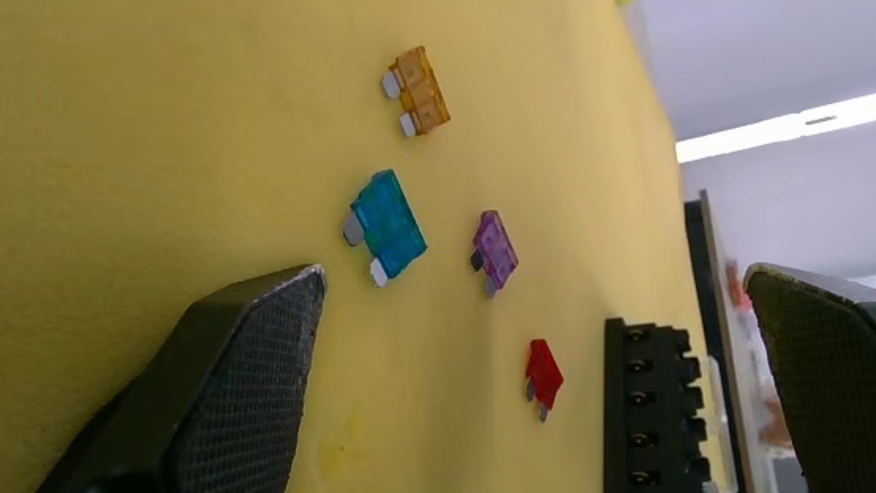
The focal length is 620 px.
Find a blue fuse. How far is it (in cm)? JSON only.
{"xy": [388, 223], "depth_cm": 12.0}
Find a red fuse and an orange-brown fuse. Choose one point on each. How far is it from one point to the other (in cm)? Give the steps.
Red fuse: pixel (544, 373), depth ≈ 18.6 cm
Orange-brown fuse: pixel (421, 94), depth ≈ 14.4 cm
Gap in the image plane ≈ 8.2 cm
Depth gap = 18.6 - 14.4 = 4.2 cm
Total distance = sqrt(gap in the image plane^2 + depth gap^2) = sqrt(8.2^2 + 4.2^2) = 9.2 cm
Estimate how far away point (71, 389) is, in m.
0.066
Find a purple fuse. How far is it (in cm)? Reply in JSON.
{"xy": [495, 253], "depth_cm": 17.0}
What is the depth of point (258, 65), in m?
0.102
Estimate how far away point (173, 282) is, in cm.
8.0
